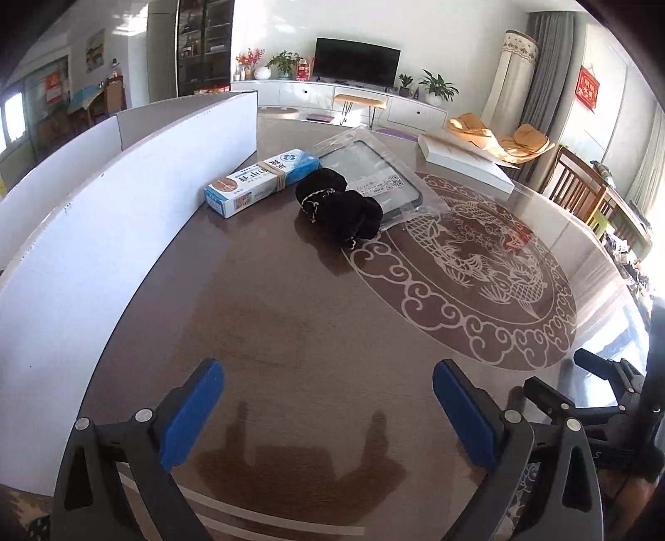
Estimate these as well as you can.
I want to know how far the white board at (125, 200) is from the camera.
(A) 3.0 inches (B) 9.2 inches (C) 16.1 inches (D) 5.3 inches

D

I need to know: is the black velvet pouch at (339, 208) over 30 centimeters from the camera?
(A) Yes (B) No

B

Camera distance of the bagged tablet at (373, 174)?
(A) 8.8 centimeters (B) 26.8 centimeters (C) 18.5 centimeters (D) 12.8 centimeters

B

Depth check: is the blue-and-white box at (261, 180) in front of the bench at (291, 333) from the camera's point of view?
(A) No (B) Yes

A

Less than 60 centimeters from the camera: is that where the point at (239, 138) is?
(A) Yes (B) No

A

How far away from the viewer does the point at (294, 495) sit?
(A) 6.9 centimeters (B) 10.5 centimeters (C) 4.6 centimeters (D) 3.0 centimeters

B

